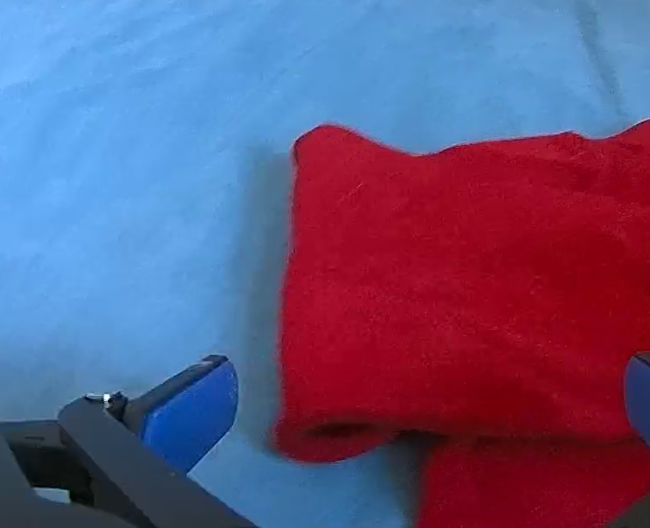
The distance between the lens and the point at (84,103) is 0.334 m.
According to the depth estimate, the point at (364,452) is 0.177 m from the camera.
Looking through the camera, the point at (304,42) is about 0.397 m away.
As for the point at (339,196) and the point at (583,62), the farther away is the point at (583,62).
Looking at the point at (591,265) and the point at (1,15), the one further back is the point at (1,15).
